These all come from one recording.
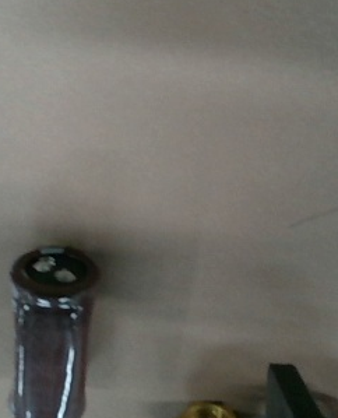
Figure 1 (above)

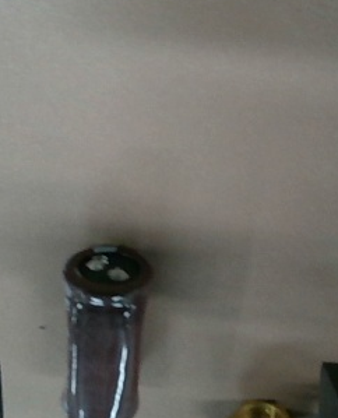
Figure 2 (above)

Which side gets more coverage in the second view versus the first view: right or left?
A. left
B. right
A. left
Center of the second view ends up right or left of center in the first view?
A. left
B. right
A. left
